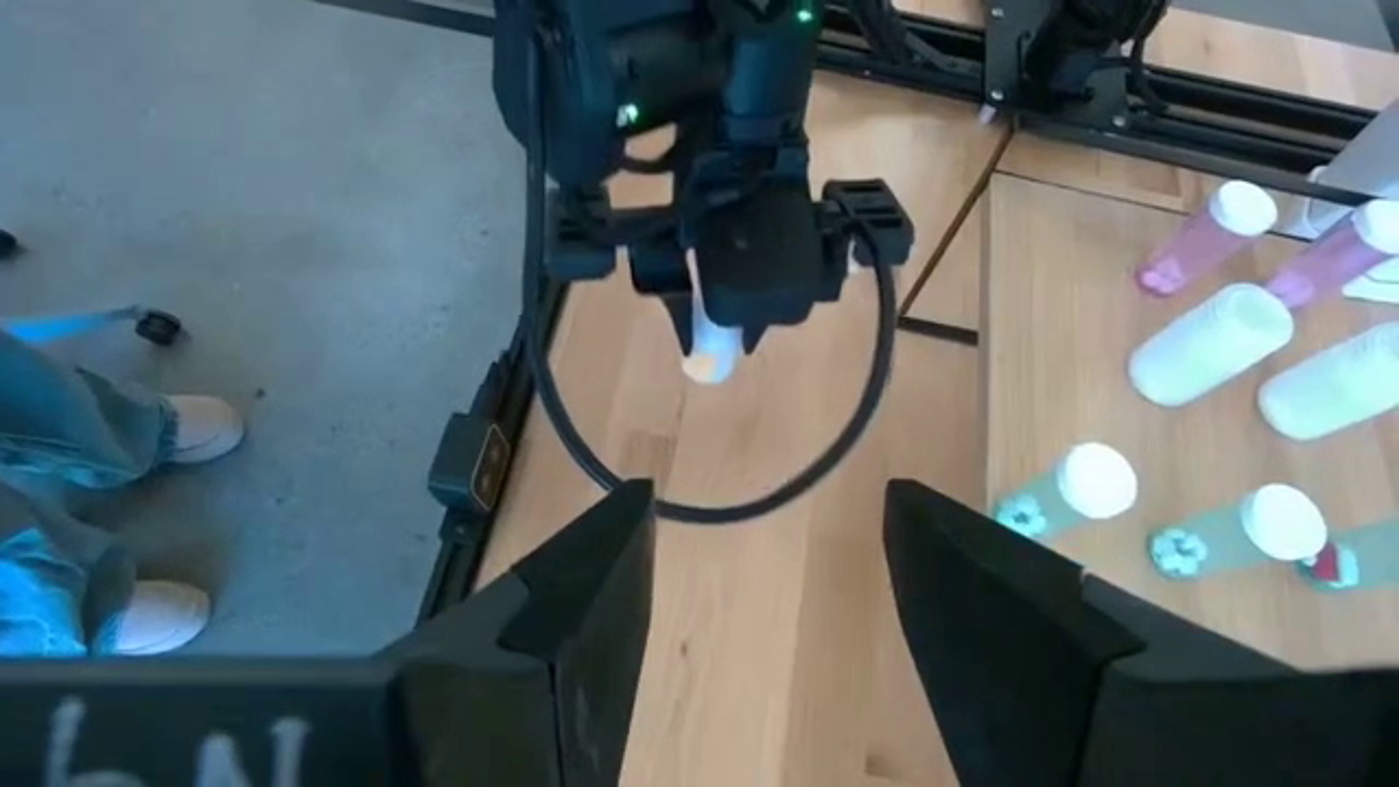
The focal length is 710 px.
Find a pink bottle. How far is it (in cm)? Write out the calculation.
Position in the image: (1236, 217)
Endpoints: (1185, 221), (1222, 258)
Size in pixels = √((1222 - 1185)² + (258 - 221)²) = 52 px
Real size ≈ 2.4 cm
Distance = focal length · real size / size in pixels = 710 · 2.4 / 52 = 32.8 cm
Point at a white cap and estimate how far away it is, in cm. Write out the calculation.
Position in the image: (1096, 471)
Endpoints: (1068, 453), (1125, 510)
Size in pixels = √((1125 - 1068)² + (510 - 453)²) = 81 px
Real size ≈ 2.7 cm
Distance = focal length · real size / size in pixels = 710 · 2.7 / 81 = 23.7 cm
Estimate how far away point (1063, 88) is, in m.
0.60
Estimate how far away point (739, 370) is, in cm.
49.2
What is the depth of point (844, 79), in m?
0.62
